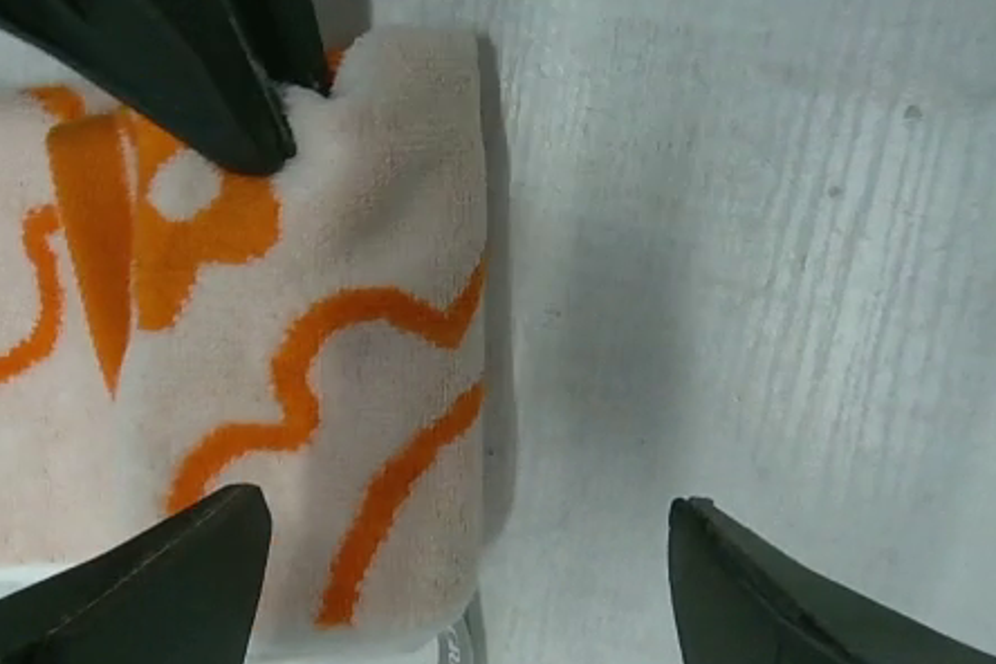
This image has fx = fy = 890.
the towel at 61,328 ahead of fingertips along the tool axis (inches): 2.7
